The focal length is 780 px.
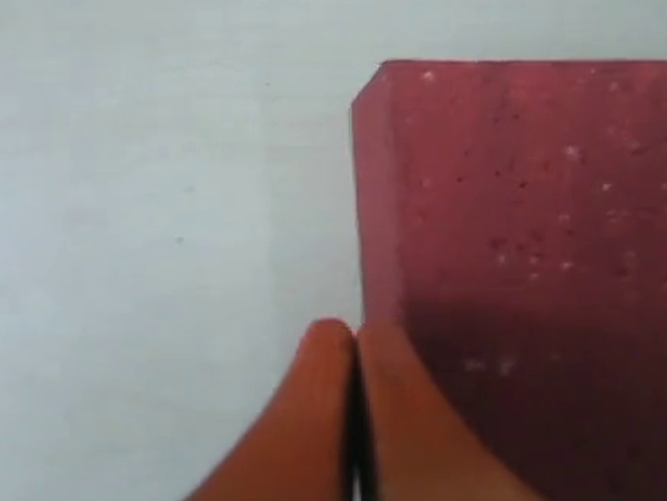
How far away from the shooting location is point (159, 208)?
189 millimetres

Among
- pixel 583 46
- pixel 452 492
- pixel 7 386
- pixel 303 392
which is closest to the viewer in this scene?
pixel 452 492

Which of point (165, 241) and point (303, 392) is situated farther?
point (165, 241)

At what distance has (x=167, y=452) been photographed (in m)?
0.189

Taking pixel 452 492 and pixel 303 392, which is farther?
pixel 303 392

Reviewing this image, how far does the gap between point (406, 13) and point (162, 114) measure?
0.069 metres

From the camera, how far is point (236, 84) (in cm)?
19.3

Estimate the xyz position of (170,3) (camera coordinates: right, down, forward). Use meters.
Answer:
(-0.041, -0.061, 0.190)

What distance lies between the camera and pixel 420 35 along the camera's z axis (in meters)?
0.201

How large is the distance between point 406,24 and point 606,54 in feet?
0.186

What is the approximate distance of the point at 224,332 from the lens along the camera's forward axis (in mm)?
191

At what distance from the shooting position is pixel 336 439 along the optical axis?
0.281ft

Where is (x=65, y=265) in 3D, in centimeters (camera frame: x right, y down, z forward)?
(-6.3, 0.3, 18.6)

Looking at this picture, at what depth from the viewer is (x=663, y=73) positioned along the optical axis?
0.445ft

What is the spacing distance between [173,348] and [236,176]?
0.143ft

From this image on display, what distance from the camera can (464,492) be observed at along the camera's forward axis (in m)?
0.075

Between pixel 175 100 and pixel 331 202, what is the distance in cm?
4.6

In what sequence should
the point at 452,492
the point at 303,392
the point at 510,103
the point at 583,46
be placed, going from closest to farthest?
the point at 452,492 < the point at 303,392 < the point at 510,103 < the point at 583,46

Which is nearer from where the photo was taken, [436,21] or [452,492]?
[452,492]

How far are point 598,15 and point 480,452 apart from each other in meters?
0.164

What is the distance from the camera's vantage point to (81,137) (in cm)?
18.6

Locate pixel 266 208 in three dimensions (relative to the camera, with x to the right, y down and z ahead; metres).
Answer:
(-0.017, -0.010, 0.193)
